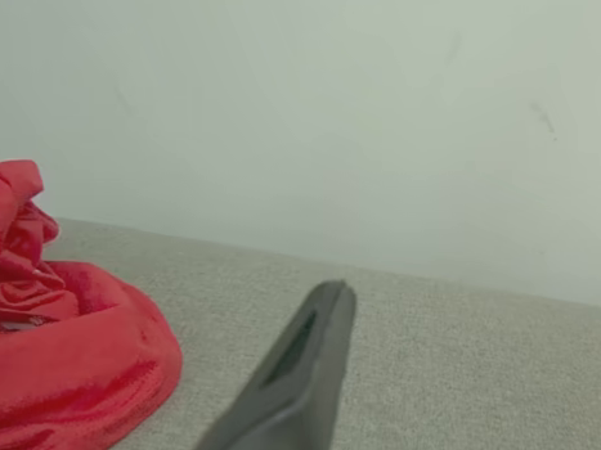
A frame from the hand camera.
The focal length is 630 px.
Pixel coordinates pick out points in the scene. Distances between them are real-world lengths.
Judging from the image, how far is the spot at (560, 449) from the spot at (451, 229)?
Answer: 0.415 m
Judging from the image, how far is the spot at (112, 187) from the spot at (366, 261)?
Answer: 0.272 m
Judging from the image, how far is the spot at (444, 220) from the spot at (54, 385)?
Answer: 0.474 m
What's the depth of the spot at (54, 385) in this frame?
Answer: 0.270 m
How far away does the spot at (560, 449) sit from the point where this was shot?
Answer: 0.276 m
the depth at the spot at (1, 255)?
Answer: 0.303 m
